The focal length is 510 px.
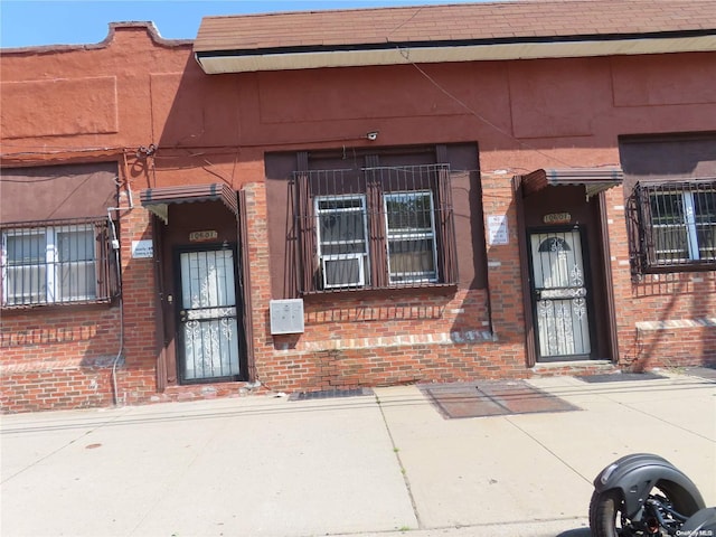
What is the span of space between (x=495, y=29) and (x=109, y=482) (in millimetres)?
7706

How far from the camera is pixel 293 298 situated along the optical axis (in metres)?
7.80

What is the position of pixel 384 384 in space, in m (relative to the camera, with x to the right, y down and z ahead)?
(0.39, 1.72, 7.64)

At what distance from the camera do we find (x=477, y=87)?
8086mm

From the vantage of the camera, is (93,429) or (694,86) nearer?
(93,429)

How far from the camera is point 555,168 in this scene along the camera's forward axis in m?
7.95

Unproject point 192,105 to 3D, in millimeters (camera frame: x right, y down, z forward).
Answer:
(-2537, -2503, 7910)

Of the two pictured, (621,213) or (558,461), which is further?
(621,213)

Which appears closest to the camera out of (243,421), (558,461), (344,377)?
(558,461)

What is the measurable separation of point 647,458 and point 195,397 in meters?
6.19

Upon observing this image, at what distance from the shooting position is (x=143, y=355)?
7602 millimetres

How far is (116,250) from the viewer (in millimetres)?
7695

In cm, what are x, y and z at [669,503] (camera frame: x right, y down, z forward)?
(175, 132, 289)

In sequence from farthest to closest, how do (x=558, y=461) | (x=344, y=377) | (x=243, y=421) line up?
(x=344, y=377)
(x=243, y=421)
(x=558, y=461)

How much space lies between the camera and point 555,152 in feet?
26.5

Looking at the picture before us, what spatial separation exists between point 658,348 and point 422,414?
14.1ft

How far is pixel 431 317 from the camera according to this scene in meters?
7.83

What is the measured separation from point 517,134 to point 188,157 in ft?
16.8

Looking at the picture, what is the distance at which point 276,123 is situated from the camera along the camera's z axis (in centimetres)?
795

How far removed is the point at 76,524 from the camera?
12.3 ft

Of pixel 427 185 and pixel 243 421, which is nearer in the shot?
pixel 243 421

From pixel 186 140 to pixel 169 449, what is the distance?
4656 mm

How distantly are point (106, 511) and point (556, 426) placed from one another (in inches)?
167
